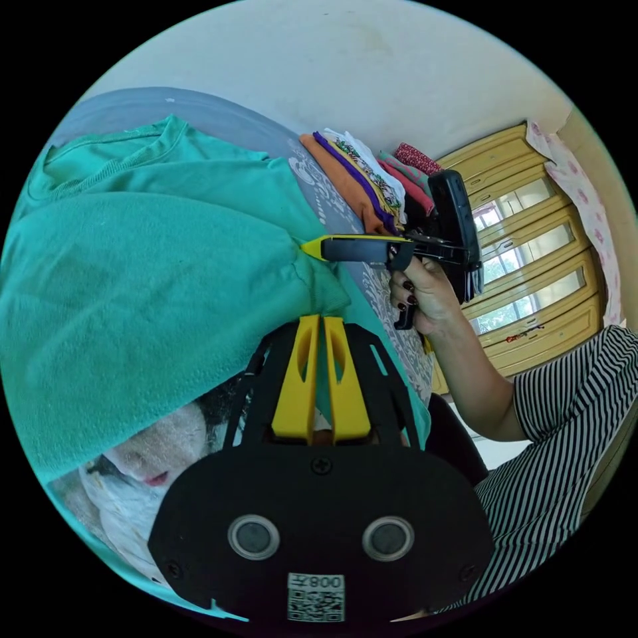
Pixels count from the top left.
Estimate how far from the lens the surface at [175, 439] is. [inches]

4.0 inches

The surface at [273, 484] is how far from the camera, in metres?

0.042 metres

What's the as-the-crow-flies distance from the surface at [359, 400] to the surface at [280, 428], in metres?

0.033 metres

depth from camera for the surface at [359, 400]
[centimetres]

7.2 centimetres

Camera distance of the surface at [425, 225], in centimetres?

87.0 centimetres

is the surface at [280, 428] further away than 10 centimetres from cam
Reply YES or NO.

NO

